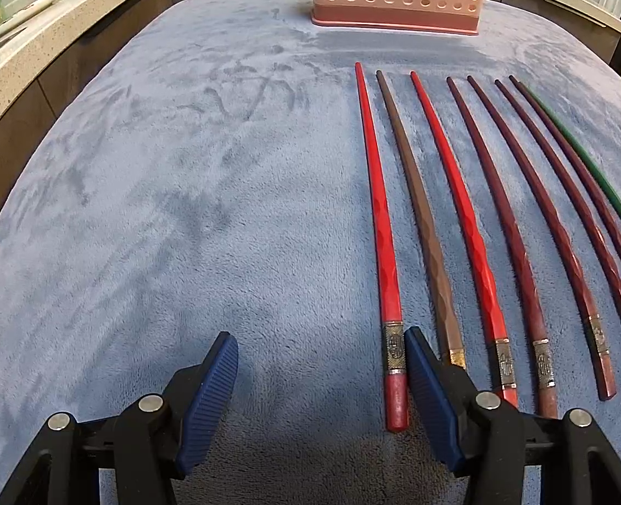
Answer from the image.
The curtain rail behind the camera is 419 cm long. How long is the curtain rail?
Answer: The curtain rail is 419 cm long.
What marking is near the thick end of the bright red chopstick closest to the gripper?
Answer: A metallic decorative band
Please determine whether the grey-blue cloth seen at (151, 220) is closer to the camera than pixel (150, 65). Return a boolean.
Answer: True
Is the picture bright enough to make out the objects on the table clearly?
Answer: Yes, it is well lit
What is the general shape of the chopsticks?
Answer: They are long, thin and straight, tapering towards one end.
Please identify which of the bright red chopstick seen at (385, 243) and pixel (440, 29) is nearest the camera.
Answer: bright red chopstick seen at (385, 243)
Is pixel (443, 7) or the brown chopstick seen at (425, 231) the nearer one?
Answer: brown chopstick seen at (425, 231)
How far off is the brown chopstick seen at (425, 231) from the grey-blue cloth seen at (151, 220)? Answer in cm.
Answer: 12.9
